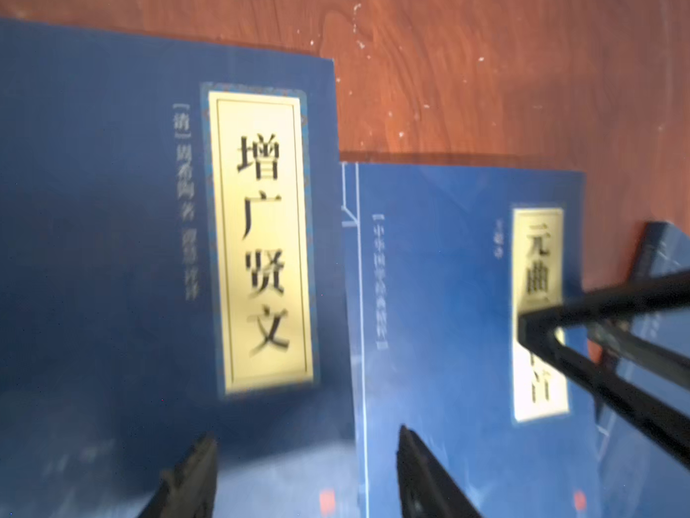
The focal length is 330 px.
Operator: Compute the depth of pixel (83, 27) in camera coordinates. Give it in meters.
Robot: 0.094 m.
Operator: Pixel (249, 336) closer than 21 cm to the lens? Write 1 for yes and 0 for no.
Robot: 1
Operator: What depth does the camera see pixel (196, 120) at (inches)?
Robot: 4.2 in.
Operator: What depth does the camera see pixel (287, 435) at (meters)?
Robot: 0.125 m.
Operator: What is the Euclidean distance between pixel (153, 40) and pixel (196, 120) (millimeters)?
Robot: 27 mm.
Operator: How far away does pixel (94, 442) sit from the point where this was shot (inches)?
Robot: 3.9 in.
